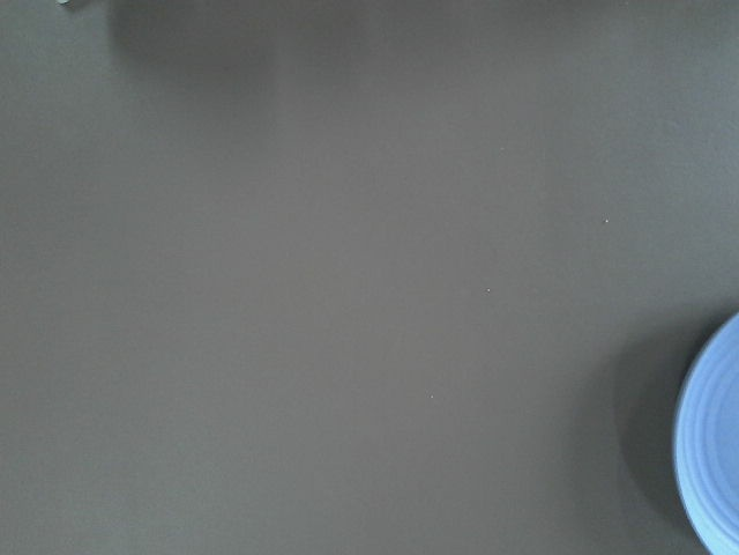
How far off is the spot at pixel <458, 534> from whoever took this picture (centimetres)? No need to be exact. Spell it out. Thirty-eight centimetres.
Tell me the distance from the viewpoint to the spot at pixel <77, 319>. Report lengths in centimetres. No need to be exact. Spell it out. Thirty-eight centimetres.
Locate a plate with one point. <716, 450>
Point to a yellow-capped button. Not found.
